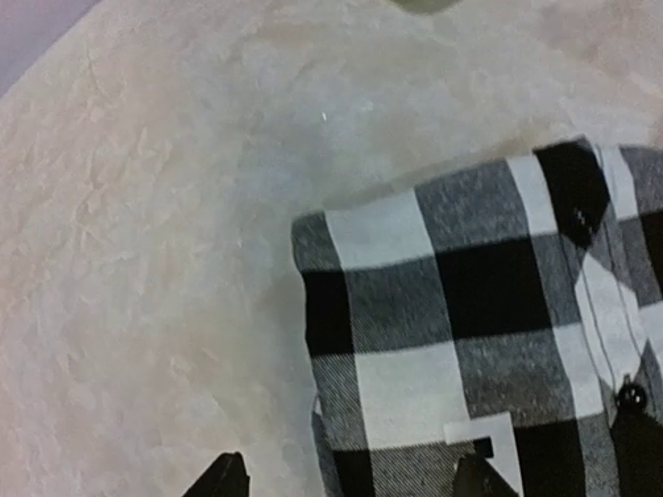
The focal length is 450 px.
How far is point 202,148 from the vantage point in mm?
270

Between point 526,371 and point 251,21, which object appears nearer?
point 526,371

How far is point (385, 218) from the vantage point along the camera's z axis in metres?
0.19

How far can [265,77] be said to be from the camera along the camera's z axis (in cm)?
27.4

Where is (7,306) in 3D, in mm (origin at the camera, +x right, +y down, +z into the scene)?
(-250, 45, 283)

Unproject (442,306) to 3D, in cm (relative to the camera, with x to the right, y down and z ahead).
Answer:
(4.3, 2.3, 17.2)

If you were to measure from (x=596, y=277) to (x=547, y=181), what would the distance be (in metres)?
0.04

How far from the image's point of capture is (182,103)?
286 mm

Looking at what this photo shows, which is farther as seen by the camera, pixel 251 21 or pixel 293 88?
pixel 251 21

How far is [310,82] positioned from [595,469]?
0.828 ft

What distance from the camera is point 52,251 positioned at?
28.3cm

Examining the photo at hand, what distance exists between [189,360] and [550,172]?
8.05 inches

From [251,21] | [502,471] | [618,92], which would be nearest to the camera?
[502,471]

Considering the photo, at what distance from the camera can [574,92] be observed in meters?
0.22

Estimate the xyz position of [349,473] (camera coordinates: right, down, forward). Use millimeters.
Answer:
(7, 86, 158)

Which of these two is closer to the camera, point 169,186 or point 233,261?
point 233,261

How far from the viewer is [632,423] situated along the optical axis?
134mm

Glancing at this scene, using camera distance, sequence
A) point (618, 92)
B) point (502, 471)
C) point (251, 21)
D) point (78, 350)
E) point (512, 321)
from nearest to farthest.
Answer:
point (502, 471) < point (512, 321) < point (618, 92) < point (78, 350) < point (251, 21)

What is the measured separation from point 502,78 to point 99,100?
0.30m

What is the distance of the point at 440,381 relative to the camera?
0.16m

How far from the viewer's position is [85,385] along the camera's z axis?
0.25 meters

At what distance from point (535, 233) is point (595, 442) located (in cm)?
8.6

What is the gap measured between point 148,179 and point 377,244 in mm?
171
